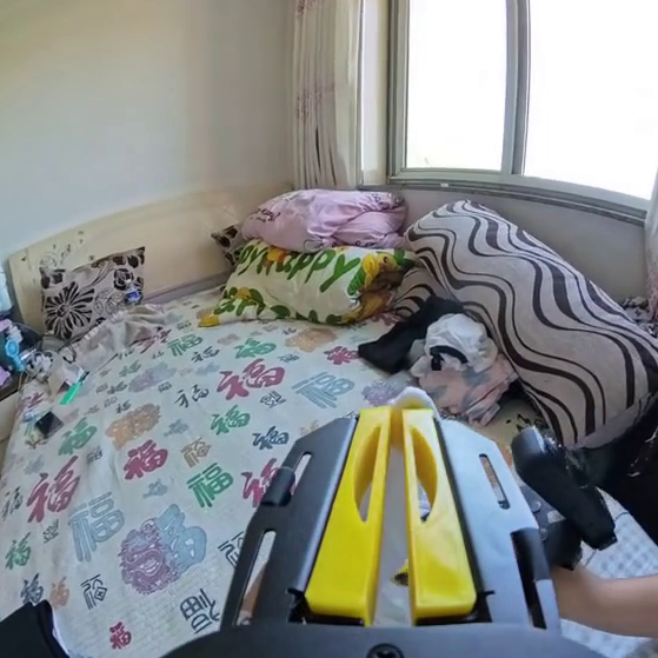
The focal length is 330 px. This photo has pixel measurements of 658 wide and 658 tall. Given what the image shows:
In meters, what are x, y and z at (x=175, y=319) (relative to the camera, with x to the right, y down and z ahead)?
(-1.065, -0.099, 2.243)

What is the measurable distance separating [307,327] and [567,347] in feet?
4.275

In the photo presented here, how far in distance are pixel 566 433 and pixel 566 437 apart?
1.2 centimetres

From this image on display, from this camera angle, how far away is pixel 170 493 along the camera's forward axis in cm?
86.6

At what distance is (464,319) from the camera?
116.4cm

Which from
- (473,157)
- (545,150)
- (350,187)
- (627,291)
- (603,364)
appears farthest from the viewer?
(350,187)

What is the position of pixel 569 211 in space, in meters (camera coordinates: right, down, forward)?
(1.133, -0.652, 1.334)

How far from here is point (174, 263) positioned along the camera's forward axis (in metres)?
2.730

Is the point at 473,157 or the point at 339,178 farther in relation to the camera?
the point at 339,178

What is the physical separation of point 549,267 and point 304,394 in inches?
40.99

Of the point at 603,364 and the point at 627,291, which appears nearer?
the point at 603,364

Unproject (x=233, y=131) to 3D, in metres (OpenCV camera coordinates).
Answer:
(-0.909, -1.795, 2.767)

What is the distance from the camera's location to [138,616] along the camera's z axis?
522 mm

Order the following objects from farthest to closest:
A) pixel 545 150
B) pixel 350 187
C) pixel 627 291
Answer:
1. pixel 350 187
2. pixel 545 150
3. pixel 627 291

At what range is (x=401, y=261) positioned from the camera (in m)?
1.934

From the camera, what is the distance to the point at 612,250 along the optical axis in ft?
3.858

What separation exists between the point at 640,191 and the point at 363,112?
6.221 ft

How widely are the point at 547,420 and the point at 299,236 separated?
165.6 cm

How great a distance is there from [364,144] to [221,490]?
244.1 centimetres

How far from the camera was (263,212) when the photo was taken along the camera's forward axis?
2.370 m

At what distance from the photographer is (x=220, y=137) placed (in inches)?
107.35

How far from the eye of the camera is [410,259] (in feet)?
6.490

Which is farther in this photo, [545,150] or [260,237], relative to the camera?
[260,237]
